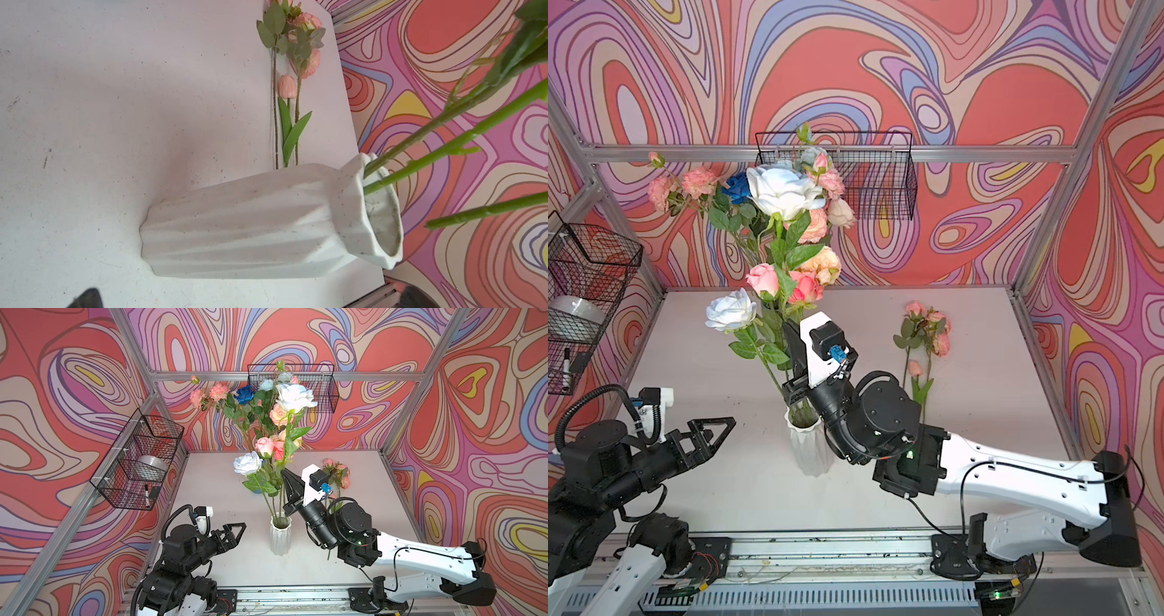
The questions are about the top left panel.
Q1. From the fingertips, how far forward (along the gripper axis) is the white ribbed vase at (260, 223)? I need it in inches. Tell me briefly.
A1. 4.3 inches more.

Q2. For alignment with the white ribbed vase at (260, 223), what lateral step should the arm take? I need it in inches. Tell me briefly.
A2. Just about 0.3 inches to the right.

